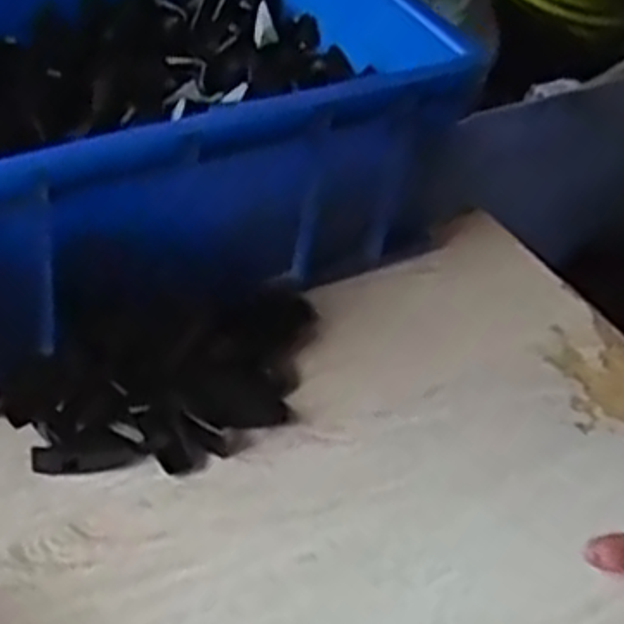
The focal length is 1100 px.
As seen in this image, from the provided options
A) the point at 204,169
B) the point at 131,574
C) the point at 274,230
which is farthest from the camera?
the point at 274,230

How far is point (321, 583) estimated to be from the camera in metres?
0.477

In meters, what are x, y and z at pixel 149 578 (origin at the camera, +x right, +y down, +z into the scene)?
(-0.070, 0.114, 0.467)

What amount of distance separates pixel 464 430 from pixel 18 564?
22.4 cm

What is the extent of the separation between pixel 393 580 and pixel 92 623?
131 mm

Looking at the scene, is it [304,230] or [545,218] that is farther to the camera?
[545,218]

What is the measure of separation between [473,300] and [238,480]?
18.1 centimetres

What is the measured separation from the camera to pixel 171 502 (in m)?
0.494

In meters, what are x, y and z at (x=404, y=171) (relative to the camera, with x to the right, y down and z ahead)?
(0.049, -0.075, 0.589)

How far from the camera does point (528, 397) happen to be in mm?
572

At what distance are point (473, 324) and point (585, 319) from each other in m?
0.067

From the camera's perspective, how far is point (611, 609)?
1.593 feet

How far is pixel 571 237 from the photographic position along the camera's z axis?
96.0cm

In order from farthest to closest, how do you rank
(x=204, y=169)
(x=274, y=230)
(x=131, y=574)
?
(x=274, y=230), (x=204, y=169), (x=131, y=574)

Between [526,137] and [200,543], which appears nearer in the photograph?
[200,543]

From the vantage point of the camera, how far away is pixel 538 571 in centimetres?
49.7

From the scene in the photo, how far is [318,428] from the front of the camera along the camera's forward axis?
53.7 cm

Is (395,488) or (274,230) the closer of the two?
(395,488)

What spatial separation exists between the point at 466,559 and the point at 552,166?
1.665ft

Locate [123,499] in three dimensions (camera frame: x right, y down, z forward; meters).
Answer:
(-0.085, 0.084, 0.493)

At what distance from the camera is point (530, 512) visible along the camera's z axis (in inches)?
20.50

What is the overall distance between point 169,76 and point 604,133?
1.420 feet

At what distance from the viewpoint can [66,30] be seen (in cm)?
67.2
